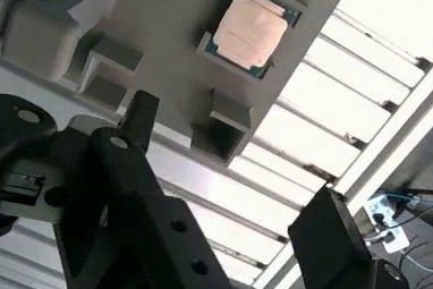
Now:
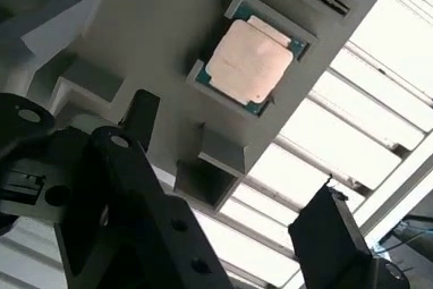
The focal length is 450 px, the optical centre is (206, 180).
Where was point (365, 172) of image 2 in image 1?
[359, 127]
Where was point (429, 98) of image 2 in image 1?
[412, 57]
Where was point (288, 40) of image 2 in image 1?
[282, 10]
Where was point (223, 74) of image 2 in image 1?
[228, 43]
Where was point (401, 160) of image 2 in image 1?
[391, 114]
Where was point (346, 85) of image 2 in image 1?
[336, 49]
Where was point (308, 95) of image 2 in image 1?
[303, 59]
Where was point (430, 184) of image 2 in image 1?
[418, 135]
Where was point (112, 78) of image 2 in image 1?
[134, 51]
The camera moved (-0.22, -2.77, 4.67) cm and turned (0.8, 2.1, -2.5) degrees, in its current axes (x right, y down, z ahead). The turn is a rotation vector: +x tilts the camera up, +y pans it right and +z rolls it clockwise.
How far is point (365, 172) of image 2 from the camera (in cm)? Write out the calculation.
Match in image 1: (359, 127)
Lens distortion: small
Corrected for the turn = (359, 127) rotated by (-0.8, -2.1, 2.5) degrees = (343, 140)
Shift in y = 140 - 172 = -32 px
Pixels from centre = 140 - 180 = -40 px
Depth = (focal length * move down - pixels from centre * move ahead) / shift = (450 * (-2.77) - (-40) * 4.67) / (-32) = (-1246.5 - (-186.8)) / (-32) = -1059.7 / (-32) = 33.1 cm
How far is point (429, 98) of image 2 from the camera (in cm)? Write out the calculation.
Match in image 1: (412, 57)
Lens distortion: small
Corrected for the turn = (412, 57) rotated by (-0.8, -2.1, 2.5) degrees = (397, 74)
Shift in x = 397 - 429 = -32 px
Pixels from centre = 397 - 206 = 191 px
Depth = (focal length * move right - pixels from centre * move ahead) / shift = (450 * (-0.22) - 191 * 4.67) / (-32) = (-99 - 891.97) / (-32) = -990.97 / (-32) = 31.0 cm
